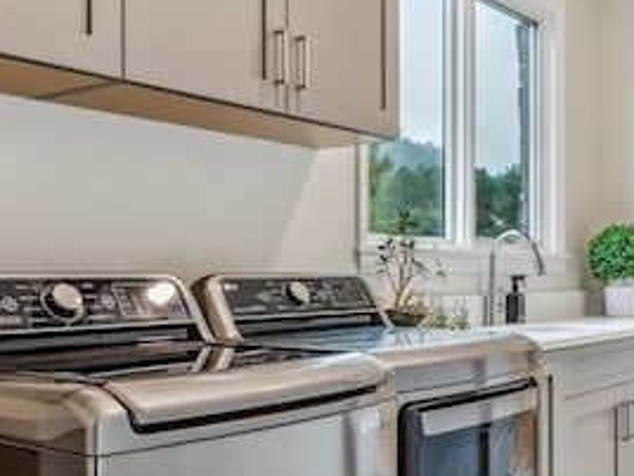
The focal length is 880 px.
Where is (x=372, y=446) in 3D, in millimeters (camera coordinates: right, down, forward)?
(102, 378, 1572)

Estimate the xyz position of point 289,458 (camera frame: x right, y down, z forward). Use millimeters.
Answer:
(-42, 357, 1419)

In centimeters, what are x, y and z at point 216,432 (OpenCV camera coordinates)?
(-15, 29, 132)

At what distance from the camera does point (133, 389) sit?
1.25 meters

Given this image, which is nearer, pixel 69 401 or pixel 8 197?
pixel 69 401

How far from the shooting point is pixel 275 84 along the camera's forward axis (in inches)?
80.0

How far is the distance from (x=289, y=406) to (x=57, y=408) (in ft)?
1.20

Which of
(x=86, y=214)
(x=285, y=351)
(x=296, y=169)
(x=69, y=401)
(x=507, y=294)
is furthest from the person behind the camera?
(x=507, y=294)

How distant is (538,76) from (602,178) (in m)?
0.65

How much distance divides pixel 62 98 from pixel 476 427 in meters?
1.13

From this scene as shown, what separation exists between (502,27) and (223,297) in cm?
216

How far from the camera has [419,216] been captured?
3.15 meters

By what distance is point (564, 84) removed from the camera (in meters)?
3.92

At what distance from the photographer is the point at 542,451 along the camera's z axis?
97.9 inches

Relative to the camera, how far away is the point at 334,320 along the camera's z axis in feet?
7.84

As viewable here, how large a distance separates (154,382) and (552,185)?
2.90m

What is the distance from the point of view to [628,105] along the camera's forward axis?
4131mm

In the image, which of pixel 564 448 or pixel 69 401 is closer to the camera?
pixel 69 401

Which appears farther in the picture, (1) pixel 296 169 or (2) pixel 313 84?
(1) pixel 296 169

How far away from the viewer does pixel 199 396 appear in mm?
1289

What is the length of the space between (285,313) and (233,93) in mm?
597

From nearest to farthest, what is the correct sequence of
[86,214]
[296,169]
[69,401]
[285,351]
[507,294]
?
1. [69,401]
2. [285,351]
3. [86,214]
4. [296,169]
5. [507,294]

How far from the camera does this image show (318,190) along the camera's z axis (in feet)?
8.56
